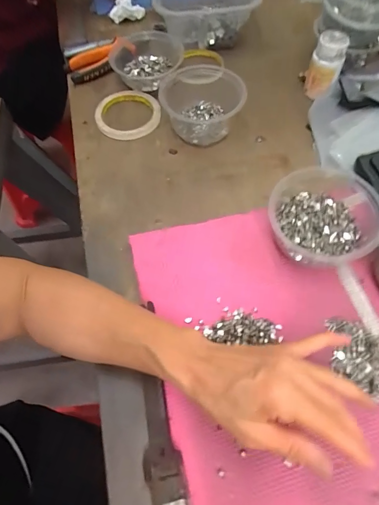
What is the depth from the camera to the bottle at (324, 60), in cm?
51.2
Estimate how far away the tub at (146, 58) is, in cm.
56.3
